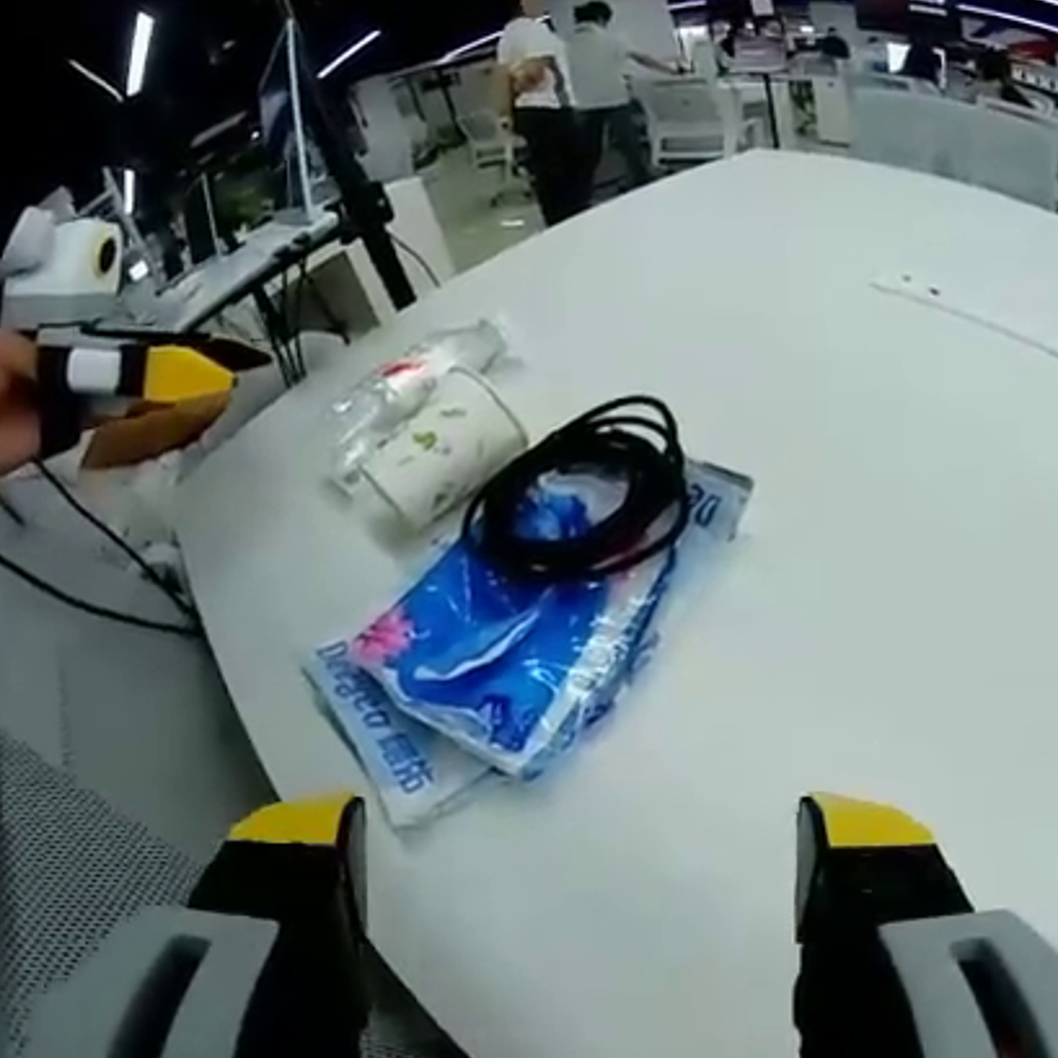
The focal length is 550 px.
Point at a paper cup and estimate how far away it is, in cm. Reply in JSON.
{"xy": [464, 433], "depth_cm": 28.6}
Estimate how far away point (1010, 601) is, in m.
0.190
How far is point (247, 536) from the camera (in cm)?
36.6
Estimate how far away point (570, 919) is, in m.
0.165
